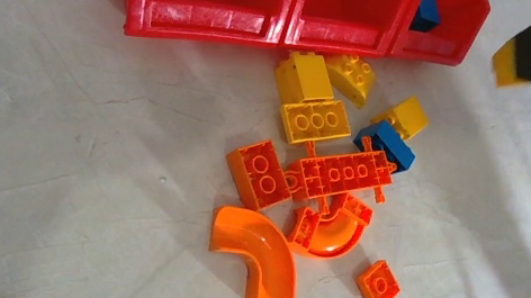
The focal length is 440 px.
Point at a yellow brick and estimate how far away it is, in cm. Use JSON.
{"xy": [303, 79], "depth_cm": 36.0}
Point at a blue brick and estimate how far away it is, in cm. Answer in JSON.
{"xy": [387, 141], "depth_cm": 39.6}
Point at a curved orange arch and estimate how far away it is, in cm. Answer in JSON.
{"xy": [242, 232], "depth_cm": 31.8}
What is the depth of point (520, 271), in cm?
51.0
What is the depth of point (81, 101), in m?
0.292
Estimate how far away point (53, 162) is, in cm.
27.4
